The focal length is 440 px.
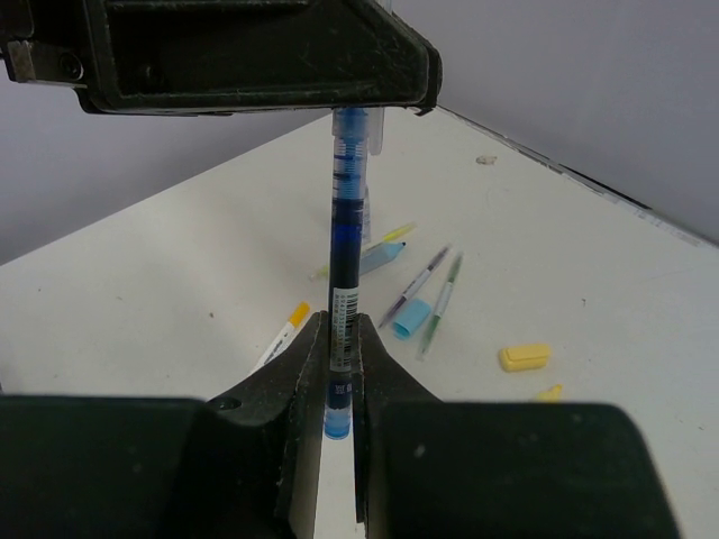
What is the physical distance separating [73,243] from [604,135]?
2.369 ft

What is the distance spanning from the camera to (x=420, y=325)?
18.22 inches

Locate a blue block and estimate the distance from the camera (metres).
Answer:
[411,318], 0.457 metres

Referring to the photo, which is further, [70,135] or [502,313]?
[70,135]

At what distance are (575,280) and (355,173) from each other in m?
0.446

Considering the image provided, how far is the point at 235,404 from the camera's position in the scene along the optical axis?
7.4cm

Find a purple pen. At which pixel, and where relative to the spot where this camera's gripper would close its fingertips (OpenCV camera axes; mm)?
(416, 288), offset (69, -3, 345)

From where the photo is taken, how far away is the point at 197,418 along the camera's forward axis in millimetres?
40

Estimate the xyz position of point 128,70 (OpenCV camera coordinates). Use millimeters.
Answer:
(-58, -51, 109)

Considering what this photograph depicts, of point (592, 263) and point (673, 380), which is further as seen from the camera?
point (592, 263)

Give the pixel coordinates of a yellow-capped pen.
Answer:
(287, 327)

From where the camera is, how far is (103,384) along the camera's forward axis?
1.443 ft

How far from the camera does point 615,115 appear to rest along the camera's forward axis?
1.839 feet

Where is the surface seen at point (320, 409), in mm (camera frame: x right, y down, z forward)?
(-11, 39, 129)

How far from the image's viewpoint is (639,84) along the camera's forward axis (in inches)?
20.46

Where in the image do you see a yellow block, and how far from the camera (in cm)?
(525, 356), 42.0 cm

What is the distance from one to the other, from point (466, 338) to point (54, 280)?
1.626ft

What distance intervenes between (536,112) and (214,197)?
0.485 m

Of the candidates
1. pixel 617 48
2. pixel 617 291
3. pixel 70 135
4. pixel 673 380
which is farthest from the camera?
pixel 70 135

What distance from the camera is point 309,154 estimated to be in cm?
67.5

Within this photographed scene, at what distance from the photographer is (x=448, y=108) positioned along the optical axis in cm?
77.1

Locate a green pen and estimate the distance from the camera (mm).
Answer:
(442, 303), 480 mm
